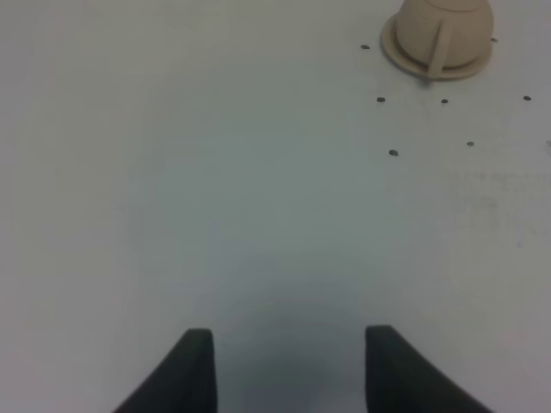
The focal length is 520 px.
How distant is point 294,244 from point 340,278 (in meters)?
0.039

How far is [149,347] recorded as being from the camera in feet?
1.039

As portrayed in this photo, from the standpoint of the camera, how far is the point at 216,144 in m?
0.413

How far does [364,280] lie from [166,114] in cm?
21.3

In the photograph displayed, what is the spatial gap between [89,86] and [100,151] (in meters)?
0.078

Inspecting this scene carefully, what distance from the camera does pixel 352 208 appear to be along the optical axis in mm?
377

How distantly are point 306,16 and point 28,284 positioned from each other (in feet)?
1.146

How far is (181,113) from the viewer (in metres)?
0.435

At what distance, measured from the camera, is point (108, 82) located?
1.502 ft

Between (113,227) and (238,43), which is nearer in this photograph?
(113,227)

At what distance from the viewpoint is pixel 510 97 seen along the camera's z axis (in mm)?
448

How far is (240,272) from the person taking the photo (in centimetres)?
34.6

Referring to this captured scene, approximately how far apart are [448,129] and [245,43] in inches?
7.89

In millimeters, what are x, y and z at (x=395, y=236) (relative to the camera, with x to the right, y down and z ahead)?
(84, 23, 364)

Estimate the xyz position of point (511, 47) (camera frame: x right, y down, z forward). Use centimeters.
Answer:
(21.9, -14.4, 48.8)

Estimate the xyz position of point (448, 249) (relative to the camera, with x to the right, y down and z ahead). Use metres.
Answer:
(0.119, 0.032, 0.358)

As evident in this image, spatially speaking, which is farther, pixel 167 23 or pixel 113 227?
pixel 167 23

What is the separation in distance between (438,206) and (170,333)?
20.6cm

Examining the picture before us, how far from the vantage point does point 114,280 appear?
1.125 ft

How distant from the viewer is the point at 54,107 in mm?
439
